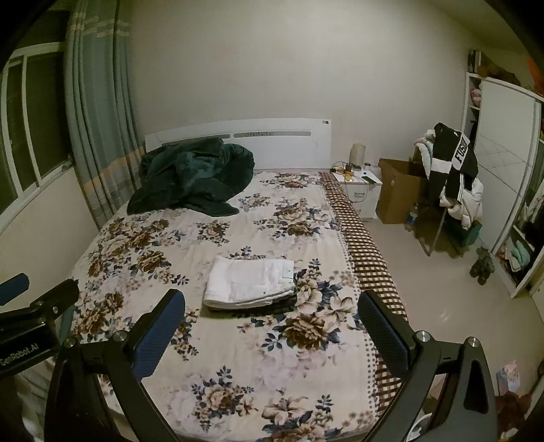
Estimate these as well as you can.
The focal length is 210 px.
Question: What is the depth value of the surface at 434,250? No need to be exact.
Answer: The depth is 61 inches.

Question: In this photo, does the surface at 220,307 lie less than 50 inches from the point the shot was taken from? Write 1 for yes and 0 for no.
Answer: 1

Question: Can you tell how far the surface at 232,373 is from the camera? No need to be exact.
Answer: Maybe 21 inches.

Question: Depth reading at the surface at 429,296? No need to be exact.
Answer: 47 inches or so.

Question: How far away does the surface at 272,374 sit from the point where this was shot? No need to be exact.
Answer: Close to 20 inches.

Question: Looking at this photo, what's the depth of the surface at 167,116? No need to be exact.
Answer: About 60 inches from the camera.

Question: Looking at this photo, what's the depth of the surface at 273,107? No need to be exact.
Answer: Looks like 61 inches.

